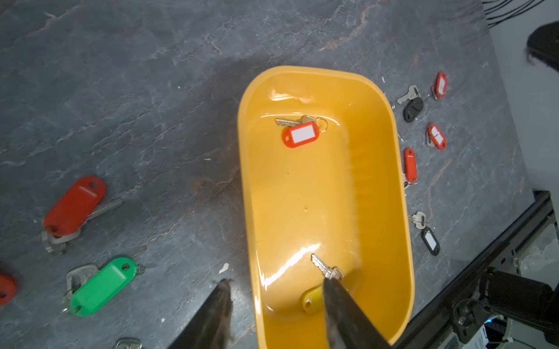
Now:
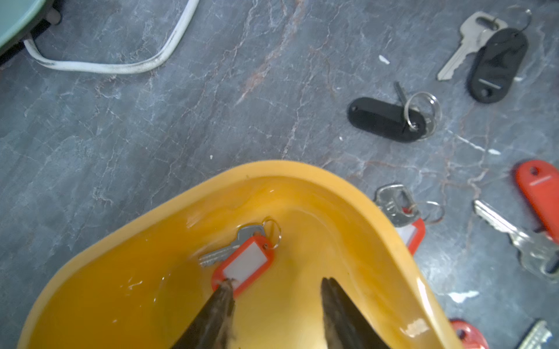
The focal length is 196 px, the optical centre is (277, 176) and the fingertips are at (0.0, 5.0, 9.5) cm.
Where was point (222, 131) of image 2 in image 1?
[306, 59]
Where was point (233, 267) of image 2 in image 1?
[296, 132]
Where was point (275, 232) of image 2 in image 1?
[324, 125]
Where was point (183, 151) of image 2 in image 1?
[281, 54]
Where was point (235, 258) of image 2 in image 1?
[299, 128]
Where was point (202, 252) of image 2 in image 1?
[278, 116]
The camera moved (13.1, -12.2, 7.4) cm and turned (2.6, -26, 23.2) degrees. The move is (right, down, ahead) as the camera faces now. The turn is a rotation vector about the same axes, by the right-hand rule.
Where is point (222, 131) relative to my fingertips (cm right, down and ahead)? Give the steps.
In image 1: (306, 59)
Lens distortion: small
Without the rotation = (306, 59) rotated by (-2.6, 26, -23.2) degrees = (349, 36)
Parallax in x = 349 − 222 = 127 px
Pixels from centre = 349 − 277 = 72 px
Depth = (focal length × move right − pixels from centre × move ahead) ÷ parallax = (196 × 13.1 − 72 × 7.4) ÷ 127 = (2567.6 − 532.8) ÷ 127 = 2034.8 ÷ 127 = 16.0 cm
Right of the camera ≈ -4.6 cm
Down from the camera ≈ -3.5 cm
From the fingertips = (right, down, depth) − fingertips = (-4.6, -3.5, 16.0) − (0.0, 5.0, 9.5) = (-4.6, -8.5, 6.5) cm
Would the fingertips close on that exact spot? no
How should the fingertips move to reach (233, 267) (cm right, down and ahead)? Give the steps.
In image 1: (296, 132)
Lens distortion: small
Without the rotation = (296, 132) rotated by (-2.6, 26, -23.2) degrees = (372, 112)
Parallax in y = 112 − 267 = -155 px
Pixels from centre = 112 − 176 = -64 px
Depth = (focal length × move down − pixels from centre × move ahead) ÷ parallax = (196 × (-12.2) − (-64) × 7.4) ÷ (-155) = (-2391.2 − (-473.6)) ÷ (-155) = -1917.6 ÷ (-155) = 12.4 cm
Right of the camera ≈ -2.8 cm
Down from the camera ≈ 5.4 cm
From the fingertips = (right, down, depth) − fingertips = (-2.8, 5.4, 12.4) − (0.0, 5.0, 9.5) = (-2.8, 0.4, 2.9) cm
Would the fingertips close on that exact spot? no
